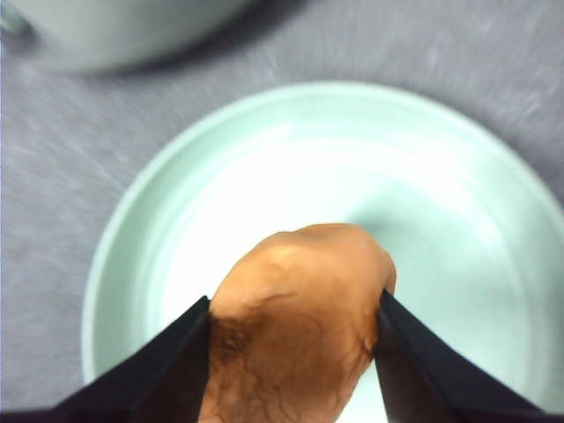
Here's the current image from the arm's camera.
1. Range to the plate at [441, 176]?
It's about 17.1cm away.
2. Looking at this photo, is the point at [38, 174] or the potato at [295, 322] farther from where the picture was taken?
It would be the point at [38, 174].
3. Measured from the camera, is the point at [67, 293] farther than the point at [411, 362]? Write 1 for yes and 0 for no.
1
